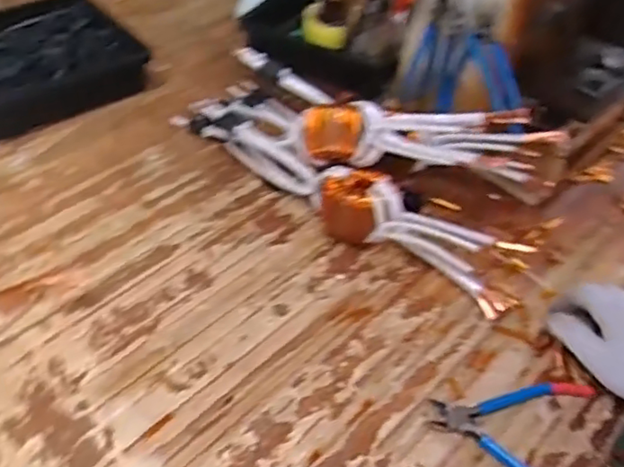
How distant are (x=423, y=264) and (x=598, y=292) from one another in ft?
0.567

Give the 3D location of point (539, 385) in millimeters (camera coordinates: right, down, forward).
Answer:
(208, 139, 580)

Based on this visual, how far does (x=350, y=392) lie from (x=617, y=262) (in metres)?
0.386

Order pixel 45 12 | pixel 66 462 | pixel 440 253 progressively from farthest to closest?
pixel 45 12 → pixel 440 253 → pixel 66 462

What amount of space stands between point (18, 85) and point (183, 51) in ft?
0.812

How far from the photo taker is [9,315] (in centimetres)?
58.7

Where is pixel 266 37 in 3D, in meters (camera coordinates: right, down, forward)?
(-0.077, -0.326, 0.985)

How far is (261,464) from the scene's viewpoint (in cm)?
50.3

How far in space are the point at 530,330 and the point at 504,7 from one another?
35.4 centimetres

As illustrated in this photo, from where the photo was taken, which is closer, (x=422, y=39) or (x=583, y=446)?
(x=583, y=446)

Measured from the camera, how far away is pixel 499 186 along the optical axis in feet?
2.527

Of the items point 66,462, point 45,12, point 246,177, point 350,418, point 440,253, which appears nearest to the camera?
point 66,462

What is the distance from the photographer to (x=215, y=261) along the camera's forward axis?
65.5 centimetres

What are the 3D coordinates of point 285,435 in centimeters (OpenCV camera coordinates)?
(-2.4, 17.1, 52.4)

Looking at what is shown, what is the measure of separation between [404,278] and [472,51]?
0.287 metres

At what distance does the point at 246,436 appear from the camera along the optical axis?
1.699 ft

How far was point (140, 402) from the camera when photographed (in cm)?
53.3

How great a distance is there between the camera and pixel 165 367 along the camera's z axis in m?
0.560

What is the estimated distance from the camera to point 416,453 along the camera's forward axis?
0.525 metres

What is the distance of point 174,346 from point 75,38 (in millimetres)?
571

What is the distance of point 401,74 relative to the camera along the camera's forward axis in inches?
32.32

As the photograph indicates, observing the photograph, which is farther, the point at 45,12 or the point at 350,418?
the point at 45,12

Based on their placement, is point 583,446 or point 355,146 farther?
point 355,146
